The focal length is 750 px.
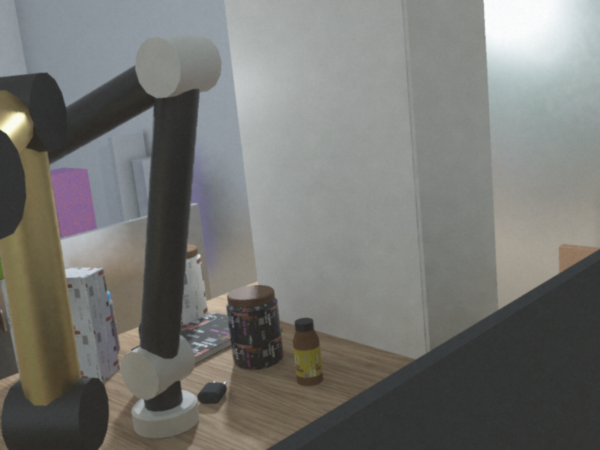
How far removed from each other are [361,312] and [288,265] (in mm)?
194

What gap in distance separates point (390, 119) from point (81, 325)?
622 mm

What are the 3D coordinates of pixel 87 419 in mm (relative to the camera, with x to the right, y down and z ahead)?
(-251, 230, 884)

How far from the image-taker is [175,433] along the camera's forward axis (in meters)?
1.072

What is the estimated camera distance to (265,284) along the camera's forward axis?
4.975ft

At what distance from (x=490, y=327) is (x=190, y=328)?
82.0 cm

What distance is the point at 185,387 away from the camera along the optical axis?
1.239 meters

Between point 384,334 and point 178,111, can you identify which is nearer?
point 178,111

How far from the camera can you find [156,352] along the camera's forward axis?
1.056m

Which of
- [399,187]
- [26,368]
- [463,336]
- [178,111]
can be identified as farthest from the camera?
[399,187]

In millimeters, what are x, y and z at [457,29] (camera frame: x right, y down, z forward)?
(253, -313, 1201)

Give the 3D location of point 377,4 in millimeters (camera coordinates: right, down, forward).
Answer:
(119, -337, 1148)

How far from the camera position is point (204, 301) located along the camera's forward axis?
1.551 metres

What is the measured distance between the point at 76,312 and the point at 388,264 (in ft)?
1.758

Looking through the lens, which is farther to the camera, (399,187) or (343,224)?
(343,224)

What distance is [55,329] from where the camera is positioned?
0.868 metres

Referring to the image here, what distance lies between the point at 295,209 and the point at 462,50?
413mm

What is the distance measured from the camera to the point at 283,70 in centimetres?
133.6

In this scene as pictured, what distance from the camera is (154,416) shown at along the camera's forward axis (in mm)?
1067

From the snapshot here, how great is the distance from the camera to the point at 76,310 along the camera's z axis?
1273 mm

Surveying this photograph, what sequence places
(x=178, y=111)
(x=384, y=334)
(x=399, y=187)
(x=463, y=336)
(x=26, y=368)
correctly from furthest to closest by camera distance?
(x=384, y=334) > (x=399, y=187) > (x=178, y=111) > (x=26, y=368) > (x=463, y=336)

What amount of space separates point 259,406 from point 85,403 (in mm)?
329

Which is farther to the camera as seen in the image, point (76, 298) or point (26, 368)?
point (76, 298)
